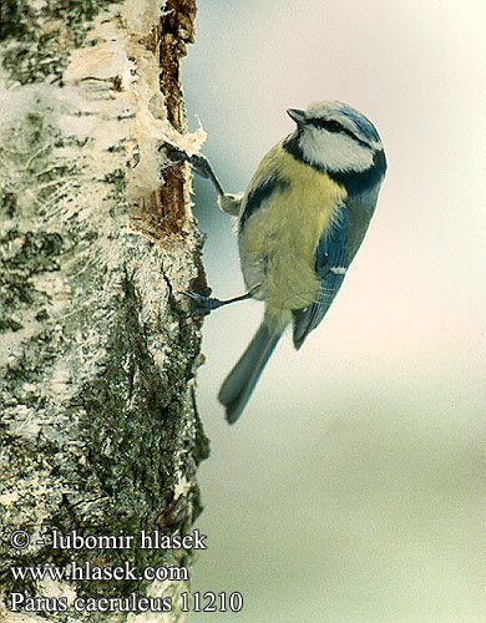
viewer distance to the surface at <41, 359>: 309 millimetres
closer to camera (the surface at <84, 445> vs the blue tit): the surface at <84, 445>
viewer distance to the surface at <107, 145>: 309 millimetres
the surface at <136, 46> depth estimate: 325 millimetres
point-to-point distance the blue tit at <299, 228>–the surface at <41, 359>: 116 millimetres
